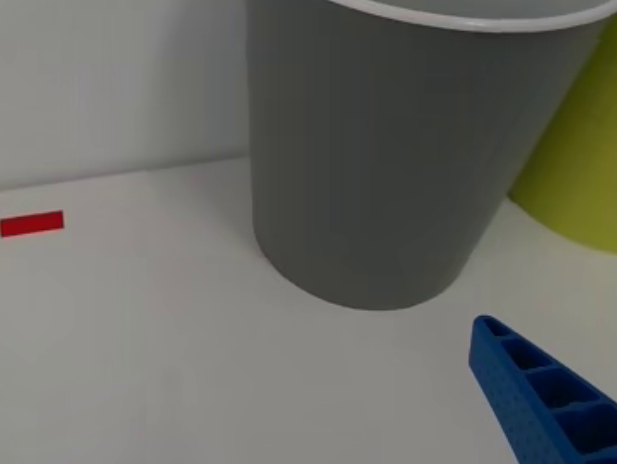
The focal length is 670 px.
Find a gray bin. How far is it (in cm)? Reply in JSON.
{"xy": [426, 96], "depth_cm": 31.7}
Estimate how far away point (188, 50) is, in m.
0.494
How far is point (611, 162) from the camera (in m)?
0.447
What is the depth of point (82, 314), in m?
0.438
